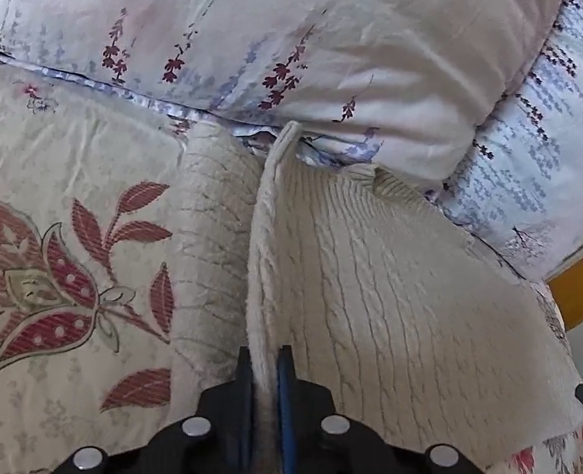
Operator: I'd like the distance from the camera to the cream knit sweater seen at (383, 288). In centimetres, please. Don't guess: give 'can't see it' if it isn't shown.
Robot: 21.9 cm
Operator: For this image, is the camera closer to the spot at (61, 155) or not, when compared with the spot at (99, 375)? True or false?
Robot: false
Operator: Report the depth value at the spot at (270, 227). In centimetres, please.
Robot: 16.8 cm
